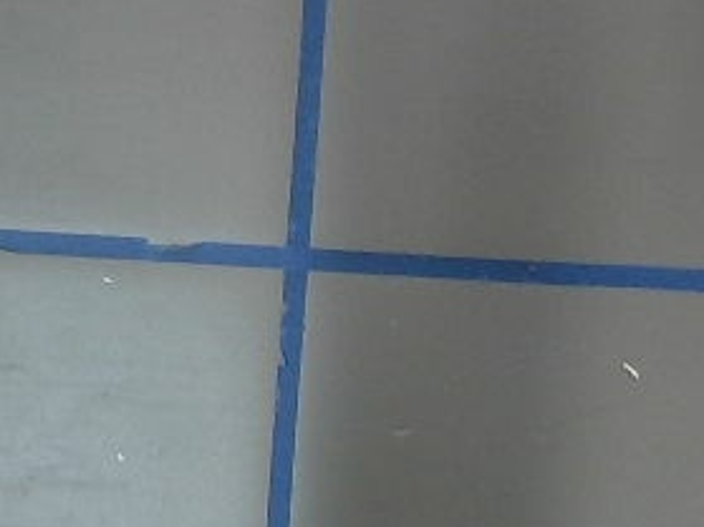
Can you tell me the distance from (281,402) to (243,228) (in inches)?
3.02

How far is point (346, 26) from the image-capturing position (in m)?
0.501

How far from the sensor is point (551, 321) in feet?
1.674

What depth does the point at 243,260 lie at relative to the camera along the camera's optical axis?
500mm

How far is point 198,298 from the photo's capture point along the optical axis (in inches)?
19.64

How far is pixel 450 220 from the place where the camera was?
506 millimetres

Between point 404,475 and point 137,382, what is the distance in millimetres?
123

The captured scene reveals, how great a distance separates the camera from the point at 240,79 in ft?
1.636

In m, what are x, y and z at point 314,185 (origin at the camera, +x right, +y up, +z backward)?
(-0.016, 0.033, -0.502)

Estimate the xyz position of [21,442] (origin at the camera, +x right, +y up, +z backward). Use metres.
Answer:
(-0.143, -0.077, -0.495)

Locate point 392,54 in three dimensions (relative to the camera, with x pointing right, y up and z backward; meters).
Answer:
(0.017, 0.088, -0.503)

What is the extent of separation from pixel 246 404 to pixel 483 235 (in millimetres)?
125

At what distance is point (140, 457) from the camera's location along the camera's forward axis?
49.9 centimetres

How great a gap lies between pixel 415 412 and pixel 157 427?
112 mm

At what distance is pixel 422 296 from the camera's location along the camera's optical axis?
50.6 centimetres

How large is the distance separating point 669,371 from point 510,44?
157mm

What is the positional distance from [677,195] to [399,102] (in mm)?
126

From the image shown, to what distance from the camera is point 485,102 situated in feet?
1.662
